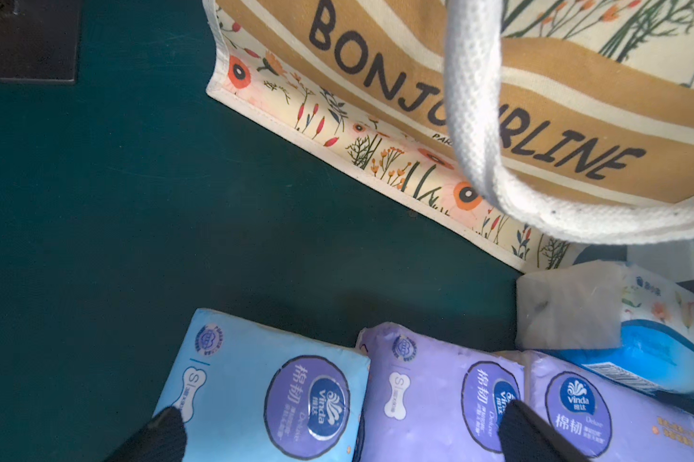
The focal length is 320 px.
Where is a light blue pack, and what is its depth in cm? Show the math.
Position in the image: (266, 391)
Edge pixels: (163, 389), (355, 443)
Apparent size = √((355 − 163)² + (443 − 389)²) = 199 px
True size ≈ 9.5 cm
Depth = focal length × true size / apparent size = 320 × 9.5 / 199 = 15.3 cm
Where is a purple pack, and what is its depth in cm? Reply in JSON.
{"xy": [440, 389], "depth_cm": 17.8}
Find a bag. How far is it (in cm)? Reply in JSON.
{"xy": [630, 132], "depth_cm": 16.1}
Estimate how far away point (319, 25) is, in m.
0.165
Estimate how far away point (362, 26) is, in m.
0.151
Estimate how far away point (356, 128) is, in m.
0.256
